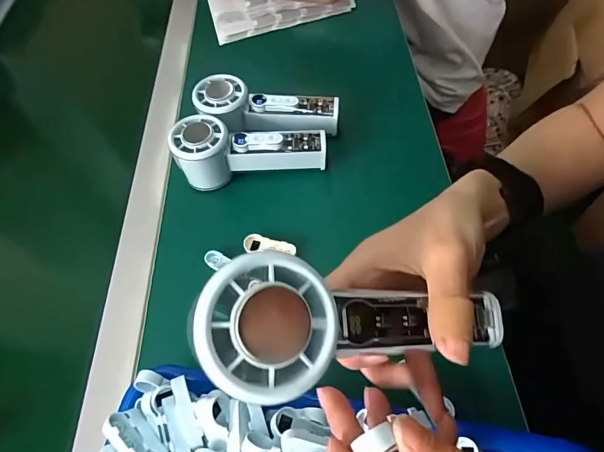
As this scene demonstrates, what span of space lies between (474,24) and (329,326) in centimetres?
72.6

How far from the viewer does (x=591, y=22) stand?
96.0 cm

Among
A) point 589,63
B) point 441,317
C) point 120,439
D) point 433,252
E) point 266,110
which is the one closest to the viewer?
point 441,317

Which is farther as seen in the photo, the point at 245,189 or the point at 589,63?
the point at 589,63

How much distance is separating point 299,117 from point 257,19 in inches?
9.61

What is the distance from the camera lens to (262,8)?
0.564 metres

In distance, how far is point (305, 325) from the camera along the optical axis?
15.5 centimetres

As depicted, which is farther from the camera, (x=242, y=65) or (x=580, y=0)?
(x=580, y=0)

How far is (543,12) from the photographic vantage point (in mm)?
1218

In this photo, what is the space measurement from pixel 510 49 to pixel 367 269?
1.410m

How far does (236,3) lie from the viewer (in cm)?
57.4

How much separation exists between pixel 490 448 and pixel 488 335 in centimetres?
10.3

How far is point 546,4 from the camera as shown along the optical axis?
1196 mm

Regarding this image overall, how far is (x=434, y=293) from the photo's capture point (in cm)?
18.1

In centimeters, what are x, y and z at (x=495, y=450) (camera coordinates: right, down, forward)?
(12.4, 14.5, 25.3)

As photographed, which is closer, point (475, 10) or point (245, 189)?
point (245, 189)

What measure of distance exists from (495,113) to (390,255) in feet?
4.277

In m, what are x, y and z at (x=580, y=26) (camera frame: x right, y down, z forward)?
(0.708, -0.507, 0.996)

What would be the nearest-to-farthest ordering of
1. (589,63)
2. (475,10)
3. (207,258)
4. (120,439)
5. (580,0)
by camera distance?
1. (120,439)
2. (207,258)
3. (475,10)
4. (589,63)
5. (580,0)

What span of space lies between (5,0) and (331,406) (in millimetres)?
1038

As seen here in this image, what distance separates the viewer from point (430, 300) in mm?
180

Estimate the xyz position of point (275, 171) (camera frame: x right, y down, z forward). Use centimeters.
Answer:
(-2.8, -5.8, 41.5)

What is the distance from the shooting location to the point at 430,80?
71.0cm
